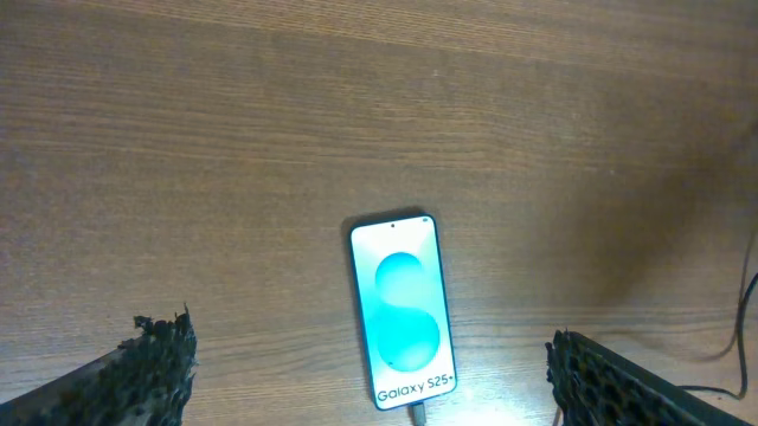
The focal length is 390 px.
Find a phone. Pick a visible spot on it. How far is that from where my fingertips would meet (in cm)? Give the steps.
Where the fingertips would meet: at (375, 349), depth ≈ 9.5 cm
Phone: at (393, 246), depth ≈ 31.9 cm
Ahead = object depth - fingertip depth = 31.9 - 9.5 = 22.4 cm
Right of the fingertips ≈ 1.3 cm
Down from the fingertips ≈ -0.6 cm
Distance = sqrt(ahead^2 + right^2 + down^2) = sqrt(22.4^2 + 1.3^2 + (-0.6)^2) = 22.4 cm
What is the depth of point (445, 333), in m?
0.332
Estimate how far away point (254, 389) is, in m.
0.302
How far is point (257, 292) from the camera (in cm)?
30.2
